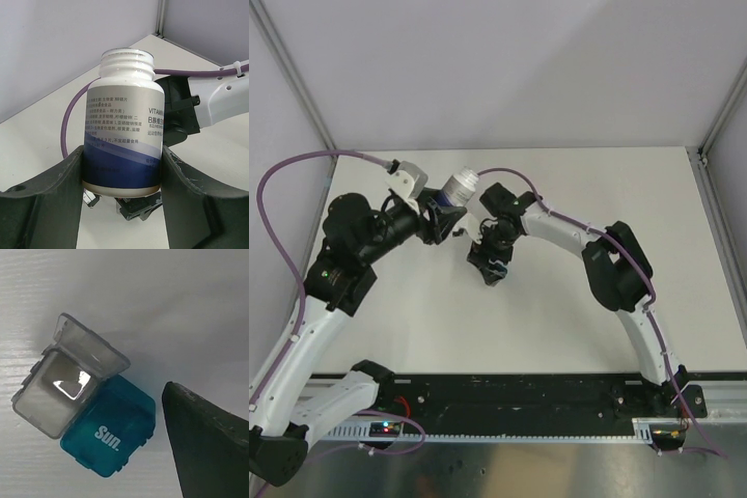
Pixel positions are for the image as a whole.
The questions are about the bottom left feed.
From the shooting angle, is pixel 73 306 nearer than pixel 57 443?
Yes

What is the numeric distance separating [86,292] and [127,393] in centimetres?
4.9

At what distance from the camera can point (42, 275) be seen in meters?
0.156

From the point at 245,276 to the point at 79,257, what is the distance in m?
0.069

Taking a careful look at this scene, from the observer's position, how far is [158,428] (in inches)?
7.00

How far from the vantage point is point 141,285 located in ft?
0.505

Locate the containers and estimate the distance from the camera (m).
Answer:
(88,417), 0.154 m

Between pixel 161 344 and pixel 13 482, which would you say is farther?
pixel 13 482

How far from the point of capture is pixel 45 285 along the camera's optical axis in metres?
0.158

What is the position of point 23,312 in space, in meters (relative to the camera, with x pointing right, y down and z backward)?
(-0.048, -0.029, -0.163)

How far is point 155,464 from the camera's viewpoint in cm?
18.5

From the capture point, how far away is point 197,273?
0.492 ft

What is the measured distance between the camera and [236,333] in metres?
0.157

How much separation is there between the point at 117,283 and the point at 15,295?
0.160ft

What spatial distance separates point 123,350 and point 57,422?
45mm

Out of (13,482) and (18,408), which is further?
(13,482)

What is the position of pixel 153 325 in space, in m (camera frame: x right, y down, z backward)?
(0.013, -0.021, -0.160)

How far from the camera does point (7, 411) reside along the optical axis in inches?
7.23
